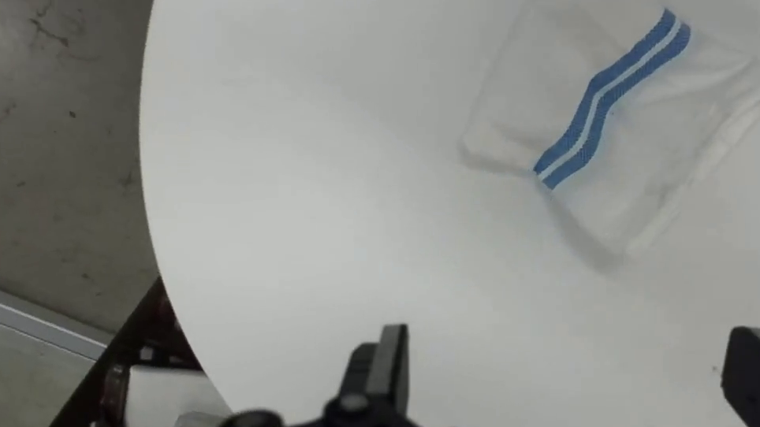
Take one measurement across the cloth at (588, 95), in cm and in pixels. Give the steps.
Real size ~ 15.6 cm
Edges: (508, 38), (701, 176)
Size in pixels = sqrt((701 - 508)**2 + (176 - 38)**2) = 237 px
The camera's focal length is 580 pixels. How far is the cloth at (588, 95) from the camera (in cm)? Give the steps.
Distance from the camera = focal length * real size / size in pixels = 580 * 15.6 / 237 = 38.2 cm
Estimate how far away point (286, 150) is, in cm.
42.5
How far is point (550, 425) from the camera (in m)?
0.564
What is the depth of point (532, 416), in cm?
55.9
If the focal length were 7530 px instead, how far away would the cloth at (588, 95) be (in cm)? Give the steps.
Distance from the camera = focal length * real size / size in pixels = 7530 * 15.6 / 237 = 495.6 cm
